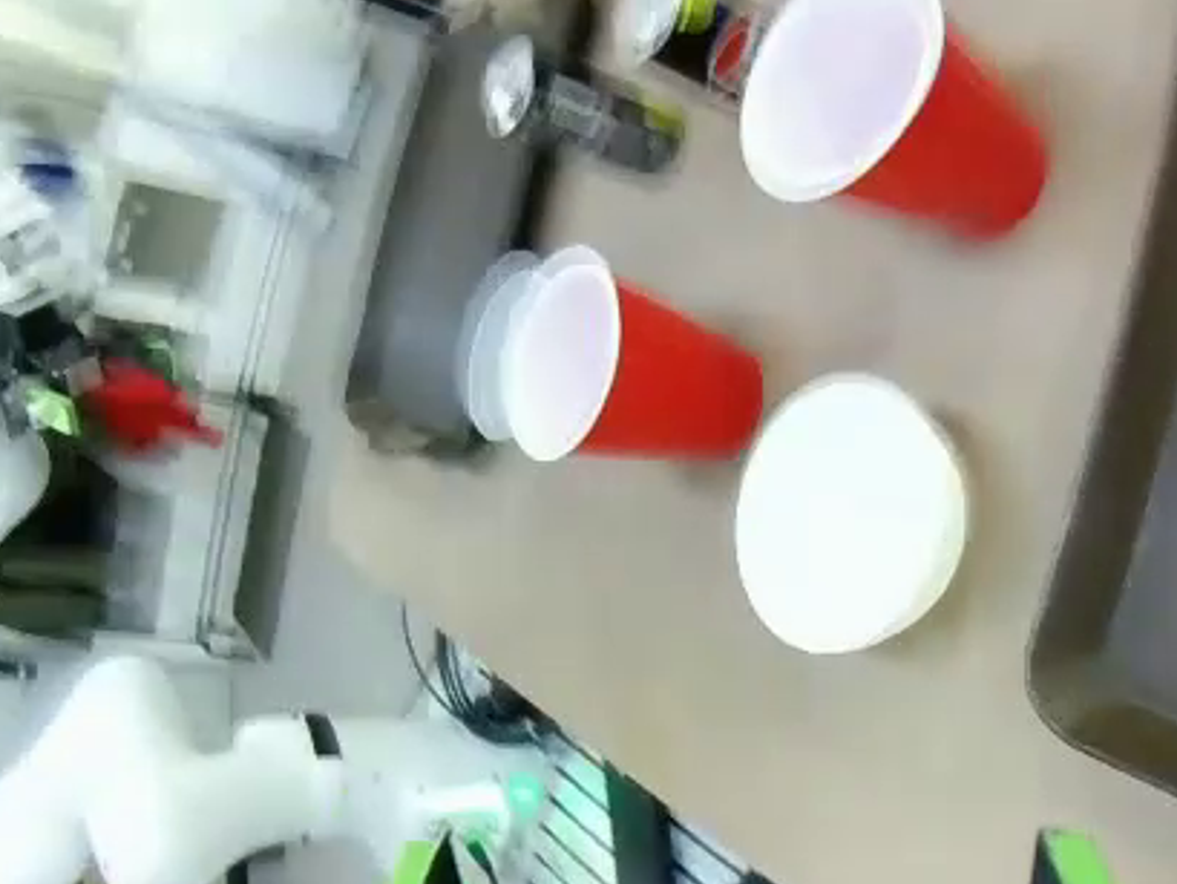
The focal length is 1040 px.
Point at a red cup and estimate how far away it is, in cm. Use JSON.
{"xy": [611, 375], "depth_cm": 46.5}
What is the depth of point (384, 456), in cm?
91.6
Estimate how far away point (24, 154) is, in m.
3.202
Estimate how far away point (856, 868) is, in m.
0.464
